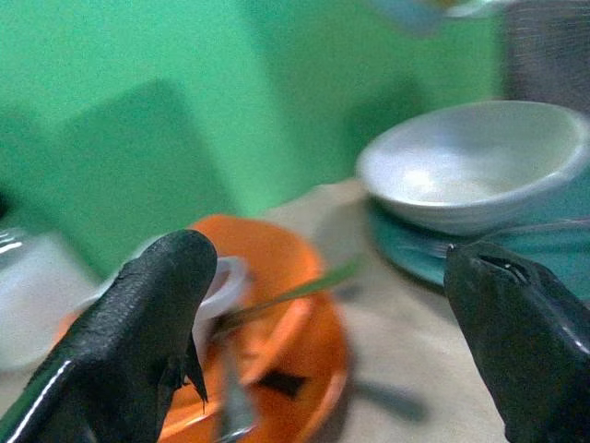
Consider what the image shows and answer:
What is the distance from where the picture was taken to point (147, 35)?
31.4cm

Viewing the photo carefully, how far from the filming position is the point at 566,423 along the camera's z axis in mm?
61

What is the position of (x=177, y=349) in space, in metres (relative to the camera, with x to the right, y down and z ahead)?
(-0.025, 0.027, 0.079)

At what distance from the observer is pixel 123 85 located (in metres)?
0.329

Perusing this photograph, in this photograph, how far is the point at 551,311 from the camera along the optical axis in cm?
6.4

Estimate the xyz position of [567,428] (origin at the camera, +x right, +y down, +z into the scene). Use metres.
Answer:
(0.044, 0.034, 0.061)

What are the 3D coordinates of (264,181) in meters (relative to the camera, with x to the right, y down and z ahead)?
(-0.036, -0.042, 0.403)

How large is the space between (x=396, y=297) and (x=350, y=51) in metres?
0.231

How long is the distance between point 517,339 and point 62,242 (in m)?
0.424

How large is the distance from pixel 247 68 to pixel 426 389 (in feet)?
0.966

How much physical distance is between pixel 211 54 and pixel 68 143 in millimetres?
154

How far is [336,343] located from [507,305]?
0.600 ft

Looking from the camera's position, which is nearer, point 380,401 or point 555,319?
point 555,319

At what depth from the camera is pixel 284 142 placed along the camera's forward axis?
38.6 centimetres

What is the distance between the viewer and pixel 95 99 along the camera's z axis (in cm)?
33.0

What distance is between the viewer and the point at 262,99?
36.0 centimetres

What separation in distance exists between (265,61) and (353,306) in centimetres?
23.1

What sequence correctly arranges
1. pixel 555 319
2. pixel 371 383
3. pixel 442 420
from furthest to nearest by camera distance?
pixel 371 383 > pixel 442 420 > pixel 555 319

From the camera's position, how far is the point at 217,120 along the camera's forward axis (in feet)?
1.184

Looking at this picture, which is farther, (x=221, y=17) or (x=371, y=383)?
(x=221, y=17)

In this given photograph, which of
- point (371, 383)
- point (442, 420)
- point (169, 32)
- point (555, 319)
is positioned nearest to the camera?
point (555, 319)

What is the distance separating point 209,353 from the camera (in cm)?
23.9

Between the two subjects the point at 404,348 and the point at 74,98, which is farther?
the point at 74,98
